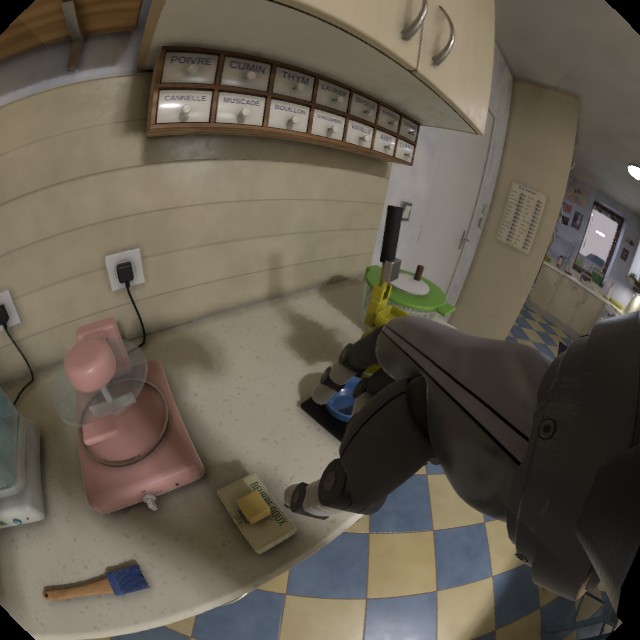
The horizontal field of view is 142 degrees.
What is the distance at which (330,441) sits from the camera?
0.410 meters

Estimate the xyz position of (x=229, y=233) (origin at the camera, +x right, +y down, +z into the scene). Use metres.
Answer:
(-0.221, -0.211, 0.579)

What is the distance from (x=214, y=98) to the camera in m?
0.291

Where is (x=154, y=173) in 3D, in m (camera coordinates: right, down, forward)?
(-0.334, -0.296, 0.387)

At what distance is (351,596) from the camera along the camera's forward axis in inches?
24.60

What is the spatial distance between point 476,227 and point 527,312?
2.864 meters

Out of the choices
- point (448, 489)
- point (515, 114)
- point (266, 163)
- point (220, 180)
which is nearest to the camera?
point (220, 180)

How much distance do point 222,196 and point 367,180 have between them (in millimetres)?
491

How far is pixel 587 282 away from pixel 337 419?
17.039 ft

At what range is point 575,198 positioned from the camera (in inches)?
99.99

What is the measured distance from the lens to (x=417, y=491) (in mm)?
1090

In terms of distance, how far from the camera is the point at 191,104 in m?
0.277

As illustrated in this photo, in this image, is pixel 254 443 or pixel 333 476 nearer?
pixel 333 476

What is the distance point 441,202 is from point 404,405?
143.9 centimetres

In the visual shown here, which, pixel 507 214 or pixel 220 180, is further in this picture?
pixel 507 214

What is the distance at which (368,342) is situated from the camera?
0.139 meters

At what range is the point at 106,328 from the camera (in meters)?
0.319

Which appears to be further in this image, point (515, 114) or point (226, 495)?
point (515, 114)

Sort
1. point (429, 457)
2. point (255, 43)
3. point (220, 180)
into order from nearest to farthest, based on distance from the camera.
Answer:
point (429, 457) < point (255, 43) < point (220, 180)

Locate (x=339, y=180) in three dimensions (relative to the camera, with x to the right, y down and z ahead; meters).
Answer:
(0.059, -0.420, 0.698)

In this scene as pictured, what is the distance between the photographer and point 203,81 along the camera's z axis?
261 millimetres

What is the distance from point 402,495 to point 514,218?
2128 mm

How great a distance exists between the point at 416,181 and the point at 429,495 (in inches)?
60.62
